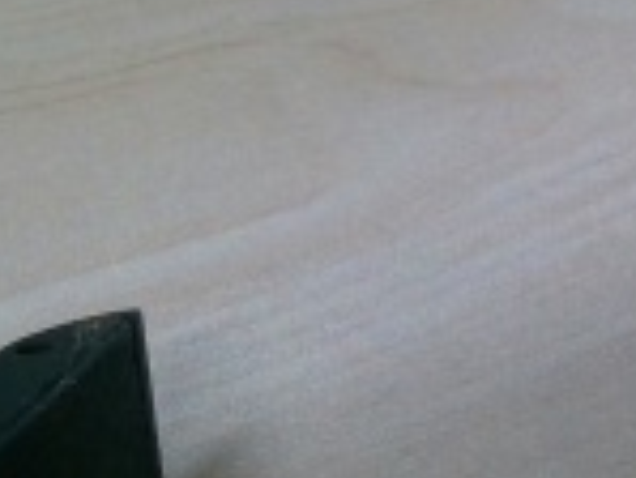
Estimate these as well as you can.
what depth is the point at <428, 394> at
10 cm
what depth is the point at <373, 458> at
10 cm
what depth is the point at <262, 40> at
14 cm
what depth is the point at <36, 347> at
9 cm
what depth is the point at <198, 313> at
12 cm
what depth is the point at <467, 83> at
13 cm
